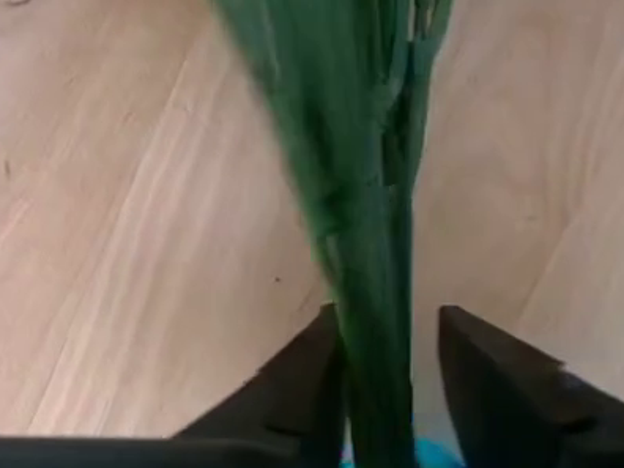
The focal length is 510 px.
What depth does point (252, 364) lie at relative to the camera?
4.63 inches

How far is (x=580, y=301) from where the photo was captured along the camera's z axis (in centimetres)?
11.3

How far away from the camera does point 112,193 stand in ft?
0.378

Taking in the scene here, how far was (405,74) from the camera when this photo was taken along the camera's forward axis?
10.3 cm

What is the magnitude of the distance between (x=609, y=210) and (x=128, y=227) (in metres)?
0.108

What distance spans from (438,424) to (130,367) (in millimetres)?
73

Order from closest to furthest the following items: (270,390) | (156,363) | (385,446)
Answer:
(270,390), (385,446), (156,363)

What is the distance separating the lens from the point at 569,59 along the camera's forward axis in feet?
0.354

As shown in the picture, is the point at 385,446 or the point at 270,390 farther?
the point at 385,446

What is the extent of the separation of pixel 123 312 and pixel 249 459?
0.295 ft

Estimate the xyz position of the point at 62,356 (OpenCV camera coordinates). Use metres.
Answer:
(-0.057, 0.028, 0.120)

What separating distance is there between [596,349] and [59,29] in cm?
13.9

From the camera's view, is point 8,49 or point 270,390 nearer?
point 270,390

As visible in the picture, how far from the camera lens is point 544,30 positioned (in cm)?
10.7

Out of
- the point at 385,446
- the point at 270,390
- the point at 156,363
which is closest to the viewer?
the point at 270,390

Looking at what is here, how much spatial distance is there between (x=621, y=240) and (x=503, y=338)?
0.048 meters

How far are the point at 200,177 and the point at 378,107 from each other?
0.137 ft

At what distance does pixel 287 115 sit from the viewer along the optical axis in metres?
0.105

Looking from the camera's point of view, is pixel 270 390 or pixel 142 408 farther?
pixel 142 408

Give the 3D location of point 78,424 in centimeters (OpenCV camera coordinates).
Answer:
(-5.5, 4.5, 12.1)

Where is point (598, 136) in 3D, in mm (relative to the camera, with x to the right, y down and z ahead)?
(63, -22, 109)

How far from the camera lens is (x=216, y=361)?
4.65 inches

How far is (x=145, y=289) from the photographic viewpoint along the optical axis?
117mm
